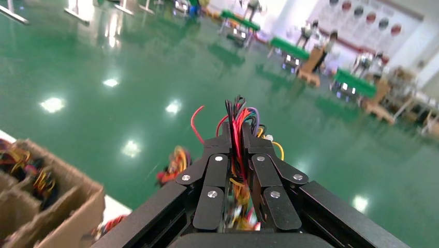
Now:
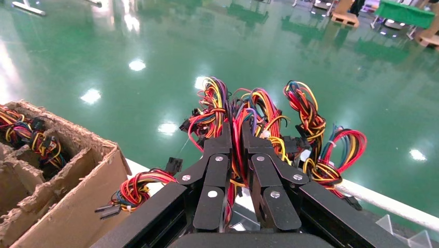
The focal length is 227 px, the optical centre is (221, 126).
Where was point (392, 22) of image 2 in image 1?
[346, 88]
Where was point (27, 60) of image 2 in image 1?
out of view
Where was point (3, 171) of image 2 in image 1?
[7, 200]
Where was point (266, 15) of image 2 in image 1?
[243, 60]
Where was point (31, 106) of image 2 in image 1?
[35, 146]
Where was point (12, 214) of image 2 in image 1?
[13, 238]
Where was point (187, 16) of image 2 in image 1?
[170, 46]
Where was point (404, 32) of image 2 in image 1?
[354, 98]
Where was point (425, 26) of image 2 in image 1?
[370, 95]
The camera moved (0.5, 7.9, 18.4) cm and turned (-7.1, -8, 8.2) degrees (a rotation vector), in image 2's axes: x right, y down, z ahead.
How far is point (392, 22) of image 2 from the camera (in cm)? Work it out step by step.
Same point in image 1: (346, 88)
Lens distortion: small
With the camera's turn undone = (346, 88) rotated by (7.1, 8, -8.2) degrees = (387, 31)
Parallax in y = 31 − 22 = 9 px, too small to triangulate
Estimated depth ≈ 445.8 cm
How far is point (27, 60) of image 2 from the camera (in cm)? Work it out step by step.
Same point in image 1: out of view, so can't triangulate
Estimated depth ≈ 215.7 cm
